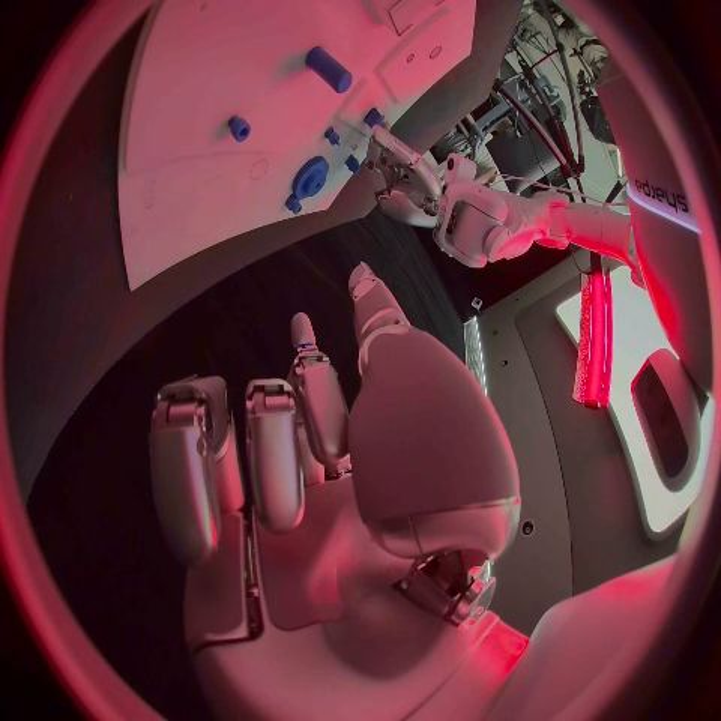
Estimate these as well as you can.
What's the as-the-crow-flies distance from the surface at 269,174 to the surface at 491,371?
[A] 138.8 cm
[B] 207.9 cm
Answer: B
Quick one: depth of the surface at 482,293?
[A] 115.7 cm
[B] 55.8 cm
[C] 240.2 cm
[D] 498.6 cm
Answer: C
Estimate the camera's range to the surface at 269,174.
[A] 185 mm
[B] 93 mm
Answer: A
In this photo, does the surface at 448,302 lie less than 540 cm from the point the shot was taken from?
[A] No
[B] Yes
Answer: B
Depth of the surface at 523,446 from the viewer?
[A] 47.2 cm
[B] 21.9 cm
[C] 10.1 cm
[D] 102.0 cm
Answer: D
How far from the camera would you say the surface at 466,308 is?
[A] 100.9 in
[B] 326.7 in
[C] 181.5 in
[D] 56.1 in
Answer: A
